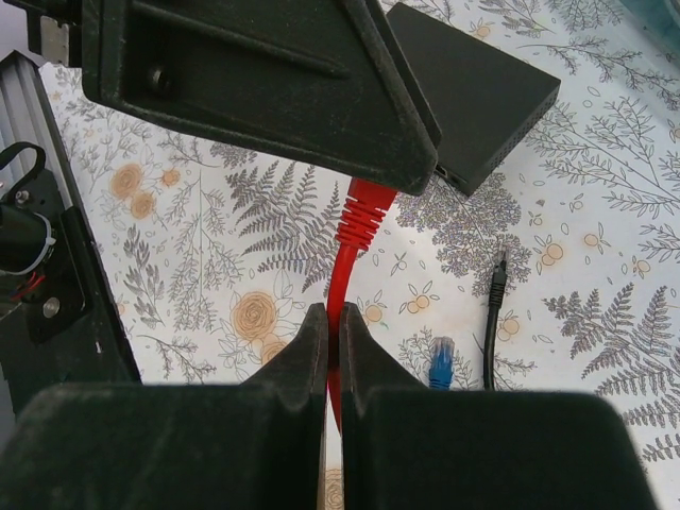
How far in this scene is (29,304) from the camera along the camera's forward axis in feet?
1.337

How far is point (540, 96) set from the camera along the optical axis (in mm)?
292

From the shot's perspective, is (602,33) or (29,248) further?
(29,248)

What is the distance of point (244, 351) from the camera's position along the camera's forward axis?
0.330 m

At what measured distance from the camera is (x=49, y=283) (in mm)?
406

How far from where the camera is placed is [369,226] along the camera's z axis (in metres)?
0.130

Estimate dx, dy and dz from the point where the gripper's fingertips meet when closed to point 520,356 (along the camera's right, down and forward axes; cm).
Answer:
(11.8, 4.4, 12.1)

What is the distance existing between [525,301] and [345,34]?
234 millimetres

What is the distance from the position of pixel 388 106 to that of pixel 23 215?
0.424 metres

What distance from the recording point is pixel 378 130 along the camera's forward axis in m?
0.106

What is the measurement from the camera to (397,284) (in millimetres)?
309

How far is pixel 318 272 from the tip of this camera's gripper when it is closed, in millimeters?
182

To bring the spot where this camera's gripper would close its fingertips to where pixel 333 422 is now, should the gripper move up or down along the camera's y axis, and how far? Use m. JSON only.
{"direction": "down", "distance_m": 0.017}

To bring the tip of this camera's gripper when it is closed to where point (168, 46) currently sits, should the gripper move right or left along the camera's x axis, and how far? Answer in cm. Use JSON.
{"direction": "left", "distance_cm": 4.1}

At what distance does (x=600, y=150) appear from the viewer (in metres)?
0.294

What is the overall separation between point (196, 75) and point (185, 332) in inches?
11.24

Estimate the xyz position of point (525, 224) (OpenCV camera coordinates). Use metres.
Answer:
(0.131, -0.025, 0.294)

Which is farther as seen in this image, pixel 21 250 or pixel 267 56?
pixel 21 250

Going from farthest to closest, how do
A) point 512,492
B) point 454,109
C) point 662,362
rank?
point 454,109 → point 662,362 → point 512,492

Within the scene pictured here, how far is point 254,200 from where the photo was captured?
1.214ft

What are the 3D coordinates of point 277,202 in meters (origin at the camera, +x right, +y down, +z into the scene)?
(-0.054, -0.050, 0.362)

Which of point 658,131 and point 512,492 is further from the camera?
point 658,131

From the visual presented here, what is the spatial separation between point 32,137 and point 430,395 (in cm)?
61.2

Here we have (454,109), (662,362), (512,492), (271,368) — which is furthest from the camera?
(454,109)

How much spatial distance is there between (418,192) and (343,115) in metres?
0.029

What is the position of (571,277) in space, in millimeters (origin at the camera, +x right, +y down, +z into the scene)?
(153, 12, 275)

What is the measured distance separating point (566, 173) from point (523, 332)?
0.390 feet
